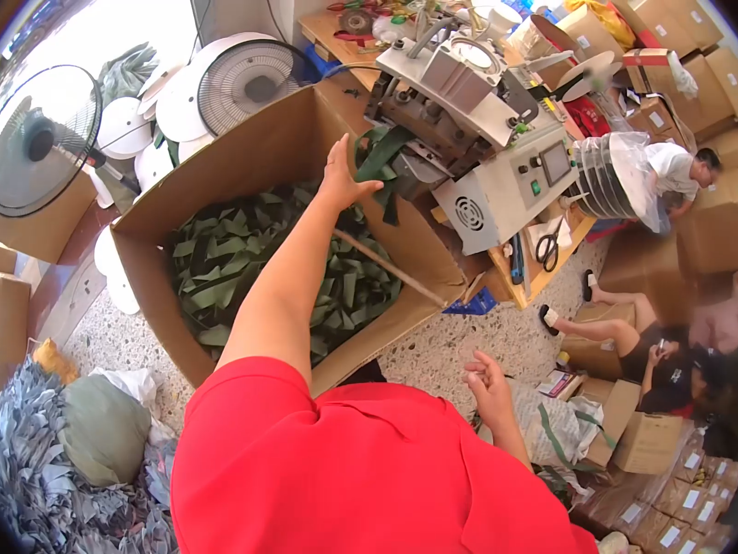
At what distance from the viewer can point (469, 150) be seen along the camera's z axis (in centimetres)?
37.4

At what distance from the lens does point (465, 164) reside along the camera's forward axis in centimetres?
40.7

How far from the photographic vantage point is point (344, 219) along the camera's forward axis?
0.971 m

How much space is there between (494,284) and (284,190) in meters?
0.818

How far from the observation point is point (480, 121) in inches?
11.62

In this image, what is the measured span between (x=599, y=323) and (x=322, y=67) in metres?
1.946

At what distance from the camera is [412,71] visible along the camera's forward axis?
278 millimetres

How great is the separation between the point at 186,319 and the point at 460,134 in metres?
0.742

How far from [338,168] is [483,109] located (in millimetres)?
261

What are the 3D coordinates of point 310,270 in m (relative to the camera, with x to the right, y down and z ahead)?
(-0.076, -0.008, 0.366)

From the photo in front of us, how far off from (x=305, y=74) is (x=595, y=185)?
1.078m

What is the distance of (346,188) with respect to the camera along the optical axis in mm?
455

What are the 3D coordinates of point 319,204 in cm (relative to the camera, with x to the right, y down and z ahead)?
(-7.6, -11.0, 42.1)

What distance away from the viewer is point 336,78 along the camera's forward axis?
2.368 ft

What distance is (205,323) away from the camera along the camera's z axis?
2.023ft

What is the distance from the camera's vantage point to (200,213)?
73.1cm

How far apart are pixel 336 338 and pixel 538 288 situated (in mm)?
586

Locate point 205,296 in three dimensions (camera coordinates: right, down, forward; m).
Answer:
(-0.396, 0.046, 0.609)
